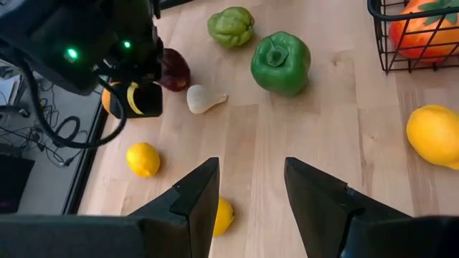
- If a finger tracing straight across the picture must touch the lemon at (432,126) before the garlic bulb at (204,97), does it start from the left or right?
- right
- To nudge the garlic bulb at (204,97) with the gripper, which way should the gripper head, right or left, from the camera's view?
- left
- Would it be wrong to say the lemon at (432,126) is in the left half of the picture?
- yes
